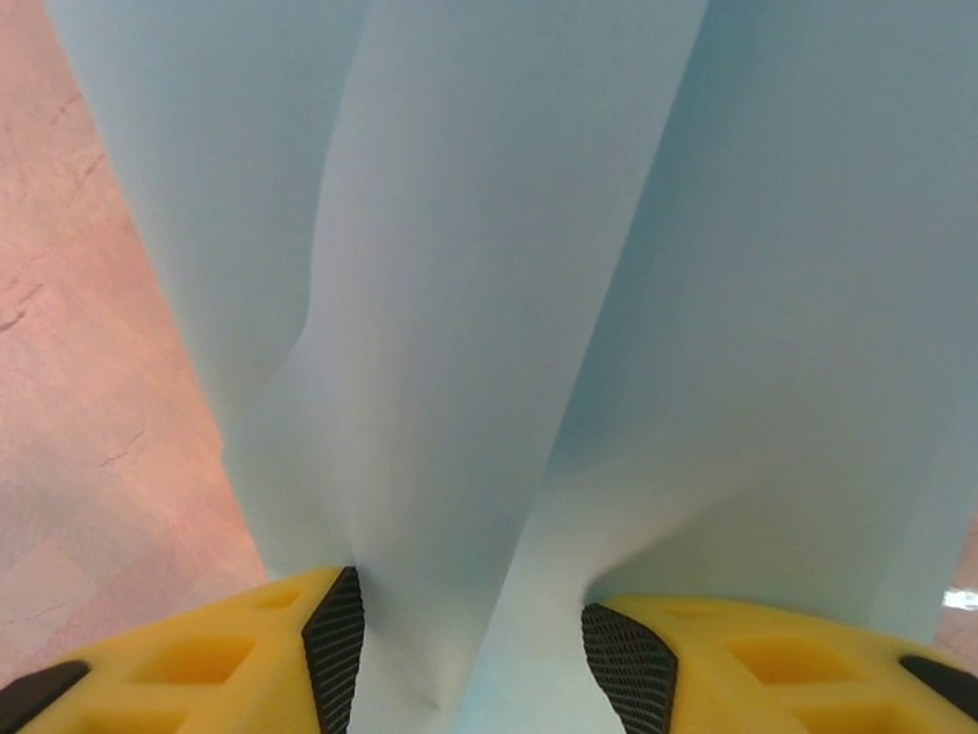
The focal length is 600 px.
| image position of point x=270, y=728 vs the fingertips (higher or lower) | Lower. |
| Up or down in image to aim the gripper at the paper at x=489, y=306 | Up. |
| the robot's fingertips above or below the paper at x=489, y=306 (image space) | Below. |
